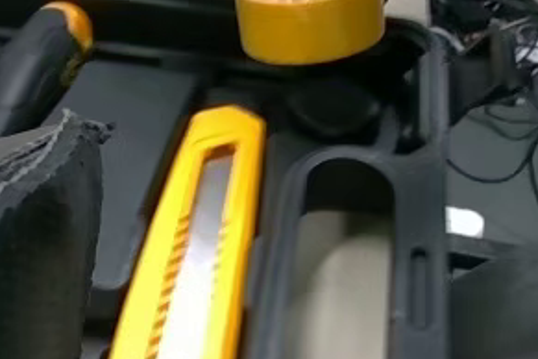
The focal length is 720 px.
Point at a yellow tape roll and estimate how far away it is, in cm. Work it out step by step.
Pixel: (293, 23)
Endpoints: (237, 13), (383, 13)
Apparent size = 383 - 237 = 146 px
Physical size: about 4.5 cm
Distance = focal length * physical size / apparent size = 720 * 4.5 / 146 = 22.2 cm
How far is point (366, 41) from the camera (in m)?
0.224
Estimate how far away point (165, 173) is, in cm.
21.7
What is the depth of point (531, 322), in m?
0.411
